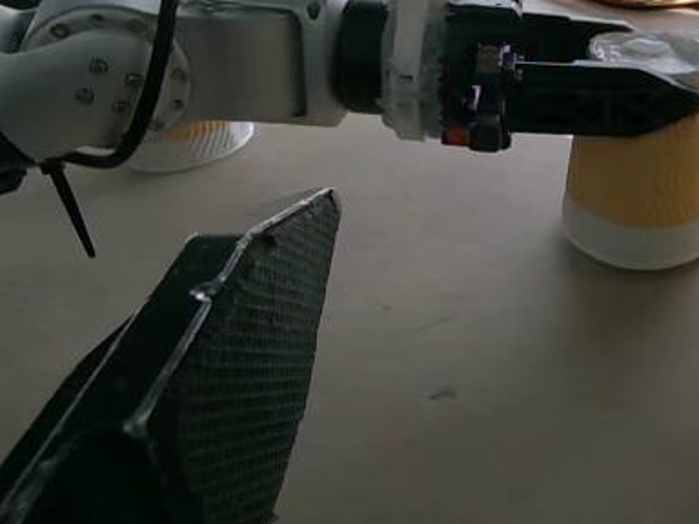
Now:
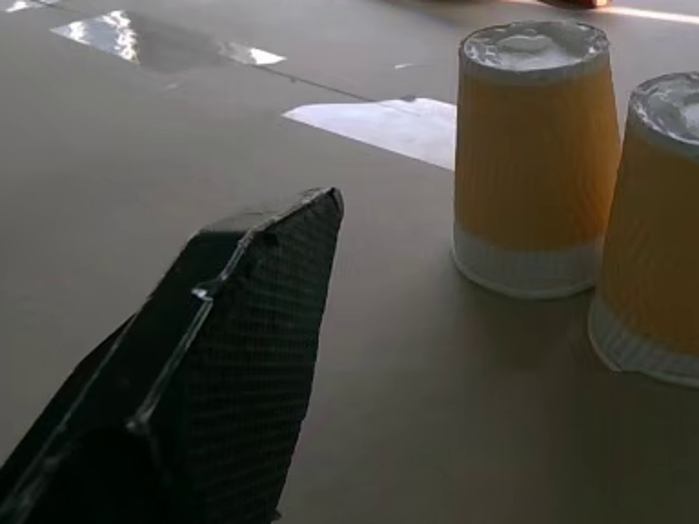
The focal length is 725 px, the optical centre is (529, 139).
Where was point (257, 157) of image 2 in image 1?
hidden
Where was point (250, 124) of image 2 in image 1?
hidden
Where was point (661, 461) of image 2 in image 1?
out of view
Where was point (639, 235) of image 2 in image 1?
out of view
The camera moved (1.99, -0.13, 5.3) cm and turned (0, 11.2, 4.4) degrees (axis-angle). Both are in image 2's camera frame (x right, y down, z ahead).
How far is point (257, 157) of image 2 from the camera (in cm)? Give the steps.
In image 1: hidden, so can't triangulate
Estimated depth ≈ 36.4 cm
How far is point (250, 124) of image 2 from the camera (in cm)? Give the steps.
In image 1: hidden, so can't triangulate
Estimated depth ≈ 39.7 cm
